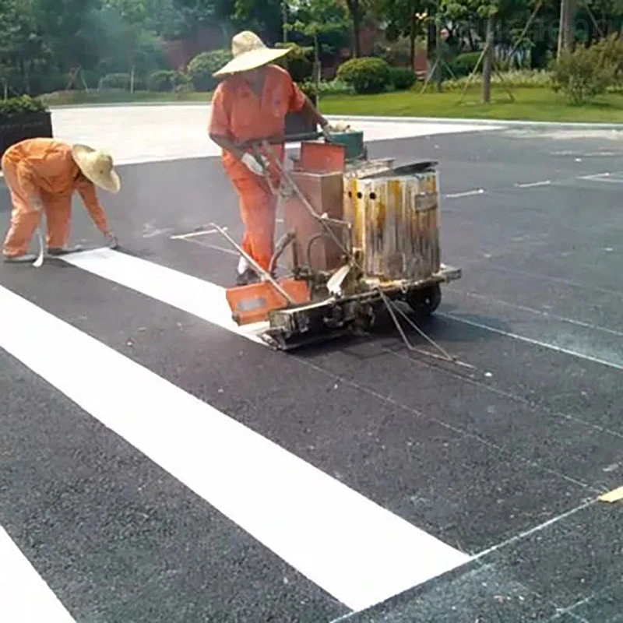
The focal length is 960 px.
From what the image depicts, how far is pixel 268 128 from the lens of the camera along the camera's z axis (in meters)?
6.23

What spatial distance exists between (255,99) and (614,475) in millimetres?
3513

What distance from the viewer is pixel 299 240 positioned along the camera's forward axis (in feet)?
19.3

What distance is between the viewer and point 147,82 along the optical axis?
4288 cm

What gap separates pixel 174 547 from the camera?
11.0 feet

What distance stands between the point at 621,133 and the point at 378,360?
1477 cm

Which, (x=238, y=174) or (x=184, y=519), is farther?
(x=238, y=174)

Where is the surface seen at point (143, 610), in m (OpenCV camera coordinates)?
(-0.52, 0.93, 2.96)

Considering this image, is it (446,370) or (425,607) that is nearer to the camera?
(425,607)

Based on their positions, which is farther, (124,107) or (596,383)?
(124,107)

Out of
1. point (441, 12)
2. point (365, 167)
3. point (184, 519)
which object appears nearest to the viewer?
point (184, 519)

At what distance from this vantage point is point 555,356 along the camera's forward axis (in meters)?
5.19

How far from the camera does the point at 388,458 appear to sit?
3.98 metres

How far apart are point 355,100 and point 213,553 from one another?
95.9 feet

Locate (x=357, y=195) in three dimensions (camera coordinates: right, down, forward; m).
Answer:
(0.26, -0.66, 5.42)

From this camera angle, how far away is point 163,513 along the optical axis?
3.61 m

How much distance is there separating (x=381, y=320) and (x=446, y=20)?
1168 inches

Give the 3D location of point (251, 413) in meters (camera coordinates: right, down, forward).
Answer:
(-0.28, 0.49, 4.58)

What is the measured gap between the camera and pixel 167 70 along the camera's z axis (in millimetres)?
44156

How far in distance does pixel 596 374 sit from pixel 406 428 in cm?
120

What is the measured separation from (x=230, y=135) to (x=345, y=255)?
125 cm

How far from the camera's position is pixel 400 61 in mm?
45750

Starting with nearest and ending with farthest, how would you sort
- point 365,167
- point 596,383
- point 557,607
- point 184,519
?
point 557,607 → point 184,519 → point 596,383 → point 365,167
